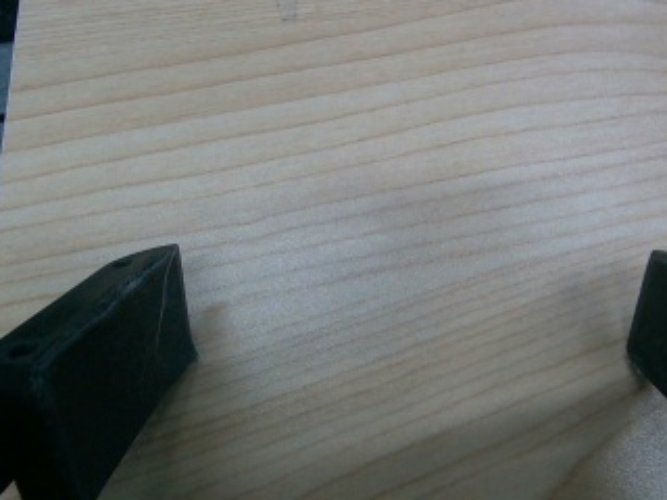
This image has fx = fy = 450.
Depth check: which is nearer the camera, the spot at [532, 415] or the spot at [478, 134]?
spot at [532, 415]
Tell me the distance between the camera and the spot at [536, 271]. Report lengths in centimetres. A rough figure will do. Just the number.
10
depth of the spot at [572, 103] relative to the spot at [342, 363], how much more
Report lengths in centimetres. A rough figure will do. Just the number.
2
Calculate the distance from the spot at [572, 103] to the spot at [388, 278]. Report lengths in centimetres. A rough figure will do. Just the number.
7
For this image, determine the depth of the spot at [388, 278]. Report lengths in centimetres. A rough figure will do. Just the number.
11
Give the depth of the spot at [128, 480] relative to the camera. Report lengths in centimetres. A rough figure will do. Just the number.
9
